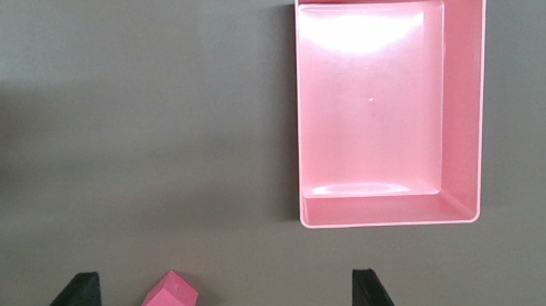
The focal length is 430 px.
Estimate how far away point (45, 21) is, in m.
0.642
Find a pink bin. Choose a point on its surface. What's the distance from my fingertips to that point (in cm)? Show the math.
Where the fingertips would meet: at (227, 276), depth ~ 16.4 cm
Pink bin: at (391, 48), depth ~ 63.7 cm
Ahead = object depth - fingertip depth = 63.7 - 16.4 = 47.3 cm
Right of the fingertips ~ 21.4 cm
Down from the fingertips ~ -16.9 cm
Distance = sqrt(ahead**2 + right**2 + down**2) = sqrt(47.3**2 + 21.4**2 + (-16.9)**2) = 54.6 cm
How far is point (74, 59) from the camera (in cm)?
64.9
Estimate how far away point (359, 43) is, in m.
0.637
